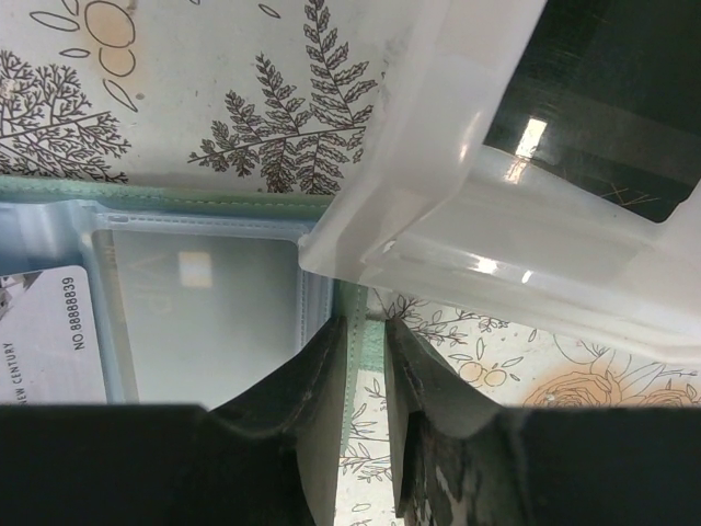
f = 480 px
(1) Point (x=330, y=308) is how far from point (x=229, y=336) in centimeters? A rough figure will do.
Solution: 3 centimetres
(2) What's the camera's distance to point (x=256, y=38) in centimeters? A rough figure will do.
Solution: 11 centimetres
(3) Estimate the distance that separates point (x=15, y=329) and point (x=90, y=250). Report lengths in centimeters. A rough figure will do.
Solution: 3 centimetres
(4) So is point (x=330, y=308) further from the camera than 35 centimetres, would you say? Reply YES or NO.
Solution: NO
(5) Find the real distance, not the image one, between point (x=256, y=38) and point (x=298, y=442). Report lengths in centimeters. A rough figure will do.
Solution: 9 centimetres
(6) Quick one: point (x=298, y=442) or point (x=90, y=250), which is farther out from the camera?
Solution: Point (x=90, y=250)
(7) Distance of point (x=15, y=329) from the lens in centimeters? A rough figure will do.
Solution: 13 centimetres
